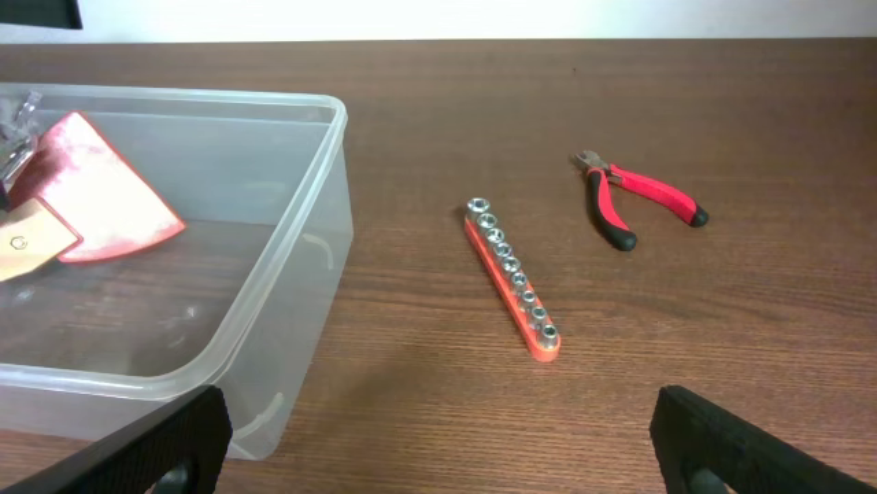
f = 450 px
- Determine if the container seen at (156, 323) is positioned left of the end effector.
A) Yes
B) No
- A
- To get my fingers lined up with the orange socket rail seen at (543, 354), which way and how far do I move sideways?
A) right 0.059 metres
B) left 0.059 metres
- A
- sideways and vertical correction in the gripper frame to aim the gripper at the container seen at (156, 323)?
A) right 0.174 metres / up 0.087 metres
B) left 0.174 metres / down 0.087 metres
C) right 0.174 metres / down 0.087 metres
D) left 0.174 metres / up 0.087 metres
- B
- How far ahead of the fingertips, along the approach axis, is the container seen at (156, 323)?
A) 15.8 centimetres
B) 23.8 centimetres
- A
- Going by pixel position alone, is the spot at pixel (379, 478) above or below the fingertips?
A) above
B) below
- B
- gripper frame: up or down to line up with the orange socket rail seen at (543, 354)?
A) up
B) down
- B
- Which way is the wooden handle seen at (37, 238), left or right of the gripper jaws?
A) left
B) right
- A
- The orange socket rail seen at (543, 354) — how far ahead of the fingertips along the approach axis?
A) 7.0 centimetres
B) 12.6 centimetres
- B
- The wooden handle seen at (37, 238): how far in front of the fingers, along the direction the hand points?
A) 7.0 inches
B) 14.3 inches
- A
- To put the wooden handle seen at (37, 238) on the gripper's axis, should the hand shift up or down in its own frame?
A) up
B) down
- B
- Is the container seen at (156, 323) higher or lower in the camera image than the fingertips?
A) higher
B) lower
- A
